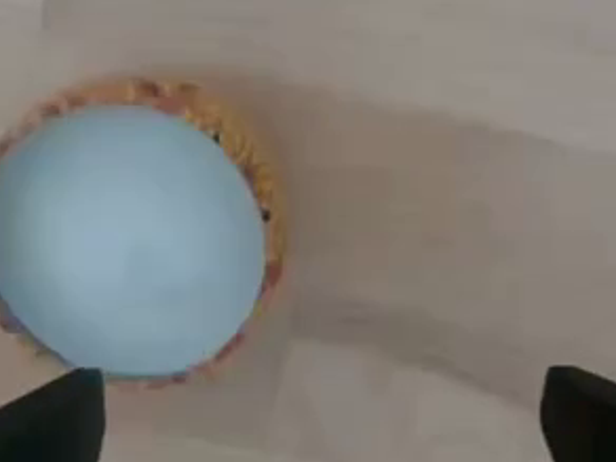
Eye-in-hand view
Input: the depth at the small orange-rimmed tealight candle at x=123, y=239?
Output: 5.1 inches
